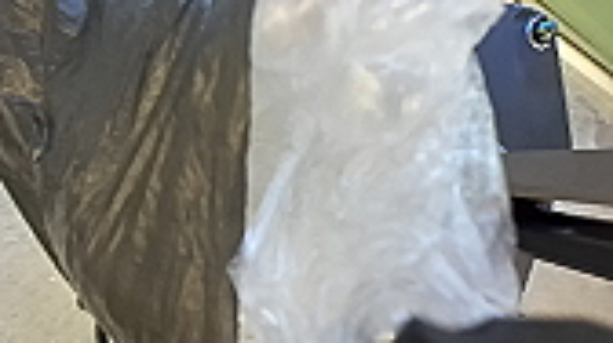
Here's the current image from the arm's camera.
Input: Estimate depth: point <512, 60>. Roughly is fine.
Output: Around 51 centimeters.
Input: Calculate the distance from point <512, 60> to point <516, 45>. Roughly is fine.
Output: Around 3 centimeters.
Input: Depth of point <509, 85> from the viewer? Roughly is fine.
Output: Around 51 centimeters.
